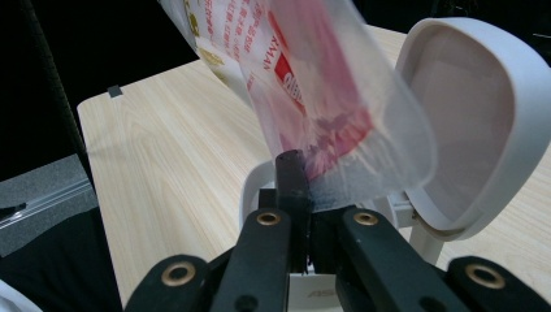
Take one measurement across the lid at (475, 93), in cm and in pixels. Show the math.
True size ≈ 7.0 cm
Opposite edges: (469, 18), (486, 224)
Size in the image = √((486 − 469)² + (224 − 18)²) = 207 px
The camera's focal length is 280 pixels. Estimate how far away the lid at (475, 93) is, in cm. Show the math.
Depth = focal length × true size ÷ size in the image = 280 × 7.0 ÷ 207 = 9.5 cm
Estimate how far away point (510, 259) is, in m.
0.210
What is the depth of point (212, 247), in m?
0.247
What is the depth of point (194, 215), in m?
0.277
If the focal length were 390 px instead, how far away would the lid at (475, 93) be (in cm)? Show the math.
Depth = focal length × true size ÷ size in the image = 390 × 7.0 ÷ 207 = 13.2 cm
